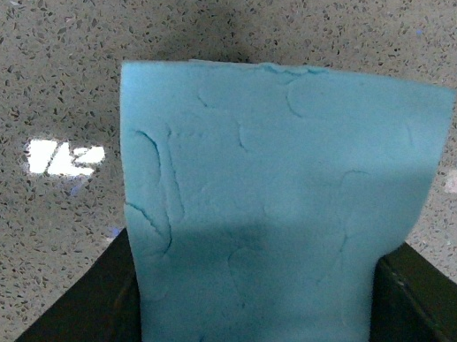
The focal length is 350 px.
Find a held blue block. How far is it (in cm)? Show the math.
Pixel: (286, 183)
Edges: (125, 201), (424, 201)
Span in the image = 424 - 125 = 299 px
Physical span: about 5.9 cm
Distance from the camera = focal length * physical span / span in the image = 350 * 5.9 / 299 = 6.9 cm
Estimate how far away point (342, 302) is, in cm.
7.0
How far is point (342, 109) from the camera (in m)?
0.07
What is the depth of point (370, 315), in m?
0.07
